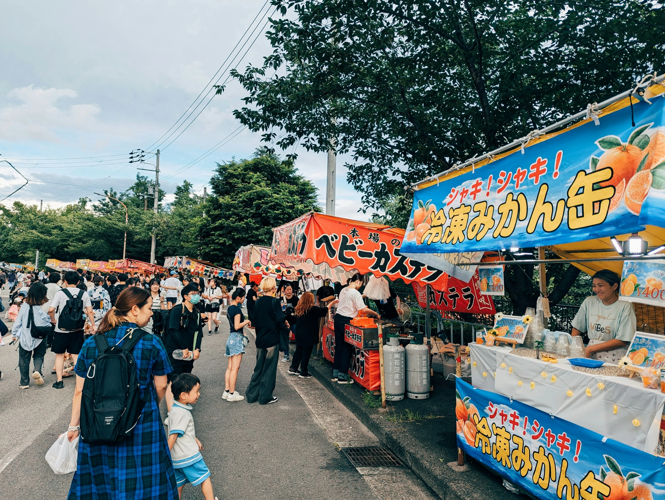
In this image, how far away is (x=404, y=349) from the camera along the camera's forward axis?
6496 mm

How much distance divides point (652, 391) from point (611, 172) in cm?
144

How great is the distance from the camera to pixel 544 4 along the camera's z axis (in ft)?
21.3

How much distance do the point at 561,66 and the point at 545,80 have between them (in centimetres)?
105

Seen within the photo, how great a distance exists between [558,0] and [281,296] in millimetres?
9325

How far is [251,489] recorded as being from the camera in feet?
13.1

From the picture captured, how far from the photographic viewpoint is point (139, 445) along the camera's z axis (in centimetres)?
277

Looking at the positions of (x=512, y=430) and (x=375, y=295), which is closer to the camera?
(x=512, y=430)

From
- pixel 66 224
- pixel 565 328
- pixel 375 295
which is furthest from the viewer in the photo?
pixel 66 224

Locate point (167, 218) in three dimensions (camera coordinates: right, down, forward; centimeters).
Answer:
(-1547, -294, 3919)

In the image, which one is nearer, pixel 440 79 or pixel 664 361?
pixel 664 361

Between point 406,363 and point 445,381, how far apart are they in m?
1.71

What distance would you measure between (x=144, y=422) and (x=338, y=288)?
926 cm

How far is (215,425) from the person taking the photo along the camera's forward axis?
18.8 feet

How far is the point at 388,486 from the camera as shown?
4.21m

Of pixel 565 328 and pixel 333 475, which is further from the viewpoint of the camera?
pixel 565 328

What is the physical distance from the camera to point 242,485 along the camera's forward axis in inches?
161

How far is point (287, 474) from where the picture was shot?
4.37 m

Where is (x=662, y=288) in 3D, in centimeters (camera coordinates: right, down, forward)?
(277, 32, 351)

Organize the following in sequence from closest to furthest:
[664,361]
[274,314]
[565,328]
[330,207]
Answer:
[664,361]
[274,314]
[565,328]
[330,207]

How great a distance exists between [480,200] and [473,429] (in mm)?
2284

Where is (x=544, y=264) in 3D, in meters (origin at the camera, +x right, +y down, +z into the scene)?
(2.48, 0.17, 4.89)

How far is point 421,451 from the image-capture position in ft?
15.0
